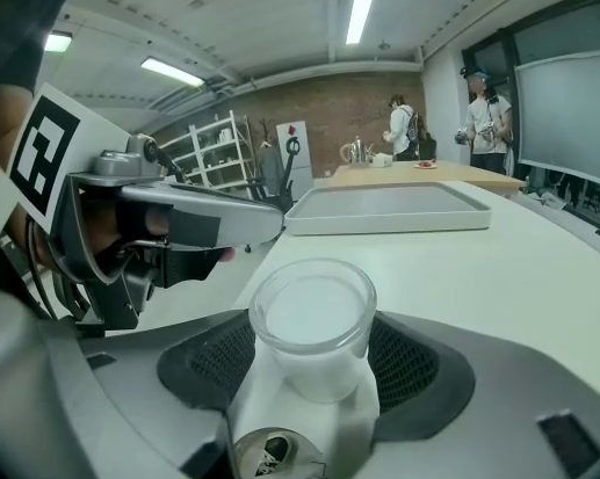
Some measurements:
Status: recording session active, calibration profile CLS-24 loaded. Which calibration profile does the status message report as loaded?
CLS-24

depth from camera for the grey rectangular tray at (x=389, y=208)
32 cm.

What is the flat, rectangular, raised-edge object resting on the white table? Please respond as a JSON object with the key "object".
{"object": "tray"}

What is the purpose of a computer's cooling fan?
A cooling fan moves air through the computer to carry heat away from its components.

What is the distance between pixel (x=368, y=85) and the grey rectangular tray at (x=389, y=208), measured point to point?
382 cm.

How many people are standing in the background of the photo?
Two people

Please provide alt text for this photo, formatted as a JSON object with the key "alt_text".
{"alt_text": "Wide-angle view from a gripper in a workshop-like room, with pale tables ahead and a brick wall in the background."}

